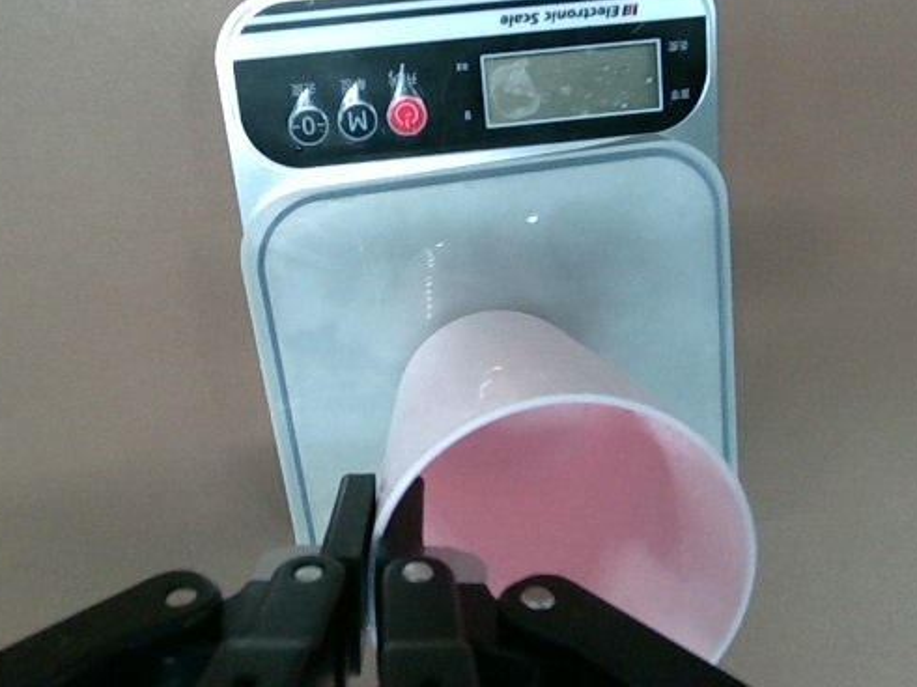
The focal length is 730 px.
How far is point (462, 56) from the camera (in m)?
0.205
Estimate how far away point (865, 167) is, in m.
0.246
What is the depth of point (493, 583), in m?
0.191
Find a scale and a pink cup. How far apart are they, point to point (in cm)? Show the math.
Scale: at (484, 140), depth ≈ 21.0 cm
Pink cup: at (555, 473), depth ≈ 21.3 cm
Difference in the image plane ≈ 10.0 cm
Depth difference = 21.3 − 21.0 = 0.3 cm
Straight-line distance = √(difference in the image plane² + depth difference²) = √(10.0² + 0.3²) = 10.0 cm
